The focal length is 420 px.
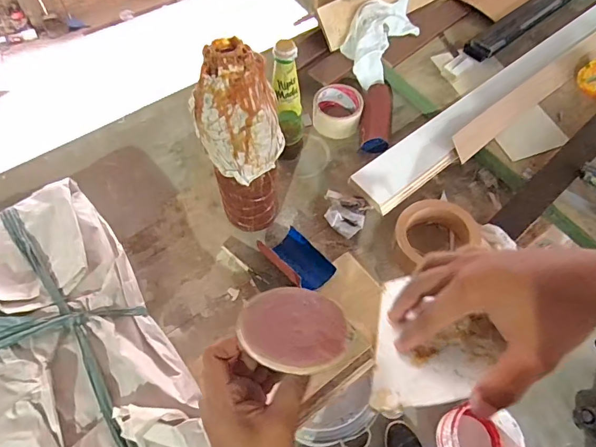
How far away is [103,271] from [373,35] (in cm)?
63.1

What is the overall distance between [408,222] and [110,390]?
17.23 inches

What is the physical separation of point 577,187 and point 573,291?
1.551 ft

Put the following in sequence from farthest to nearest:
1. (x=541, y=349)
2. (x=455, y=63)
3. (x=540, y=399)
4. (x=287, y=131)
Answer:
(x=540, y=399) > (x=455, y=63) > (x=287, y=131) > (x=541, y=349)

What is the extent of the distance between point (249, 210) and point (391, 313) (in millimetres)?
296

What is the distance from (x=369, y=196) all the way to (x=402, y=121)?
8.77 inches

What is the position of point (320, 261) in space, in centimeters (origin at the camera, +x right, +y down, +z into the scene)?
(3.3, 5.4, 60.1)

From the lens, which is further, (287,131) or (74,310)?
(287,131)

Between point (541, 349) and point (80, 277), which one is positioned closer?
point (541, 349)

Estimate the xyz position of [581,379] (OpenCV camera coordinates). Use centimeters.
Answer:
(90.7, 49.7, 131.3)

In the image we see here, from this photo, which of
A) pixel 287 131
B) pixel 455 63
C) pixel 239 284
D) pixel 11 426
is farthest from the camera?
pixel 455 63

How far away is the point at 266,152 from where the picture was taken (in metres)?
0.51

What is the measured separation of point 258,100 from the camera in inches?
17.46

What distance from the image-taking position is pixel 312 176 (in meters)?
0.72

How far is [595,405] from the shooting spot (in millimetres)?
1219

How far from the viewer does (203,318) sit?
59.6 centimetres

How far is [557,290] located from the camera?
0.852 feet

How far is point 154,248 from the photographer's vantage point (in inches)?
25.52

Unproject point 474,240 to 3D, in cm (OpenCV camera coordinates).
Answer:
(26.0, 2.5, 60.8)

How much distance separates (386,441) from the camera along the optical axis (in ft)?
3.93

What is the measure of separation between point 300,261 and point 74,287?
0.956ft

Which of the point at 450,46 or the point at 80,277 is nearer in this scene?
the point at 80,277

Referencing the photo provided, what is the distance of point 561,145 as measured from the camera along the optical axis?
67.3cm
